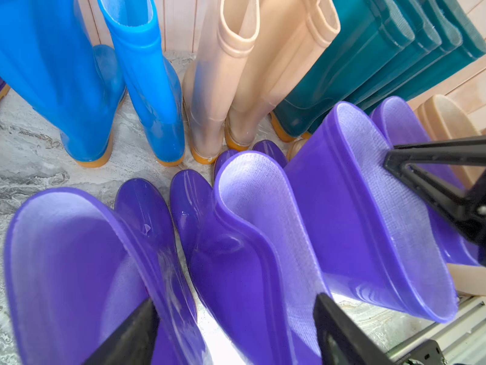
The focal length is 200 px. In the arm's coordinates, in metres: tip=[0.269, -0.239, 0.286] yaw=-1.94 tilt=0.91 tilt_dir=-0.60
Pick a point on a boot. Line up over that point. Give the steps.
Boot: pixel (28, 37)
Spot straight below the gripper: (189, 287)
Gap right in the image ≈ -0.161 m
Gap up in the image ≈ 0.177 m
Image right, in the arm's axes = (cos(yaw), sin(yaw)) = (cos(-1.94), sin(-1.94)) = (-0.361, -0.933)
Image up, in the arm's axes = (-sin(yaw), cos(yaw)) = (0.933, -0.361)
Move = gap right * image right + gap up * image up = -0.161 * (-0.361, -0.933) + 0.177 * (0.933, -0.361) = (0.223, 0.086) m
New position = tip + move = (0.269, -0.239) + (0.223, 0.086) = (0.492, -0.153) m
Distance to move = sqrt(0.223^2 + 0.086^2) = 0.239 m
Lined up to begin with (within 0.02 m)? 0.239 >= 0.02, so no
